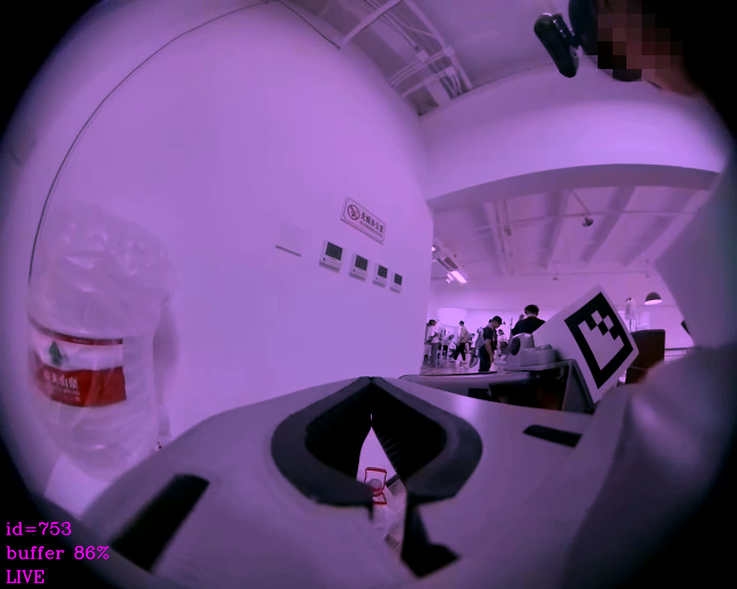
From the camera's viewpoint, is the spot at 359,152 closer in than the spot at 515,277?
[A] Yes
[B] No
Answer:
[A] Yes
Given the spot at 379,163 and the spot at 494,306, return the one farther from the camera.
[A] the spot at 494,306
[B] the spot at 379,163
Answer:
[A] the spot at 494,306
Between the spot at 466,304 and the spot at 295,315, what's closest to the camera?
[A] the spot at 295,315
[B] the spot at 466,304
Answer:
[A] the spot at 295,315
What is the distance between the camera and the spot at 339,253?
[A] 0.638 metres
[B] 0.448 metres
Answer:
[A] 0.638 metres
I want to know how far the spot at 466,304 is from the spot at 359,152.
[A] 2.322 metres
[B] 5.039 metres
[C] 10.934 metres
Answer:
[B] 5.039 metres
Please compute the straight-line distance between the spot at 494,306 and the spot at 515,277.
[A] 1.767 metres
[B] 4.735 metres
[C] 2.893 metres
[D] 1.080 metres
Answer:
[D] 1.080 metres
